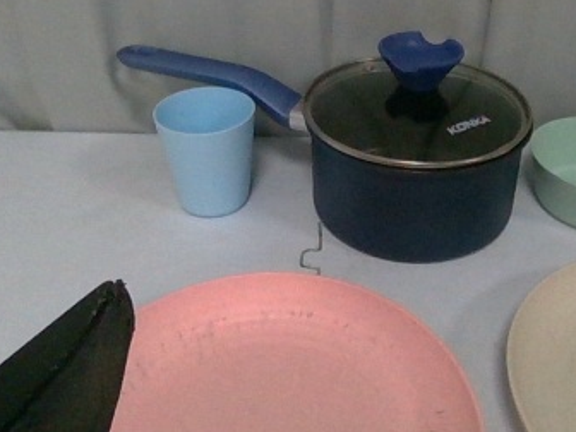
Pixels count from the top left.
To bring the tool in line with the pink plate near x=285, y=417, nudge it left.
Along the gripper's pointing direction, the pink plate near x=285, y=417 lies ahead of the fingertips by 17.6 cm.
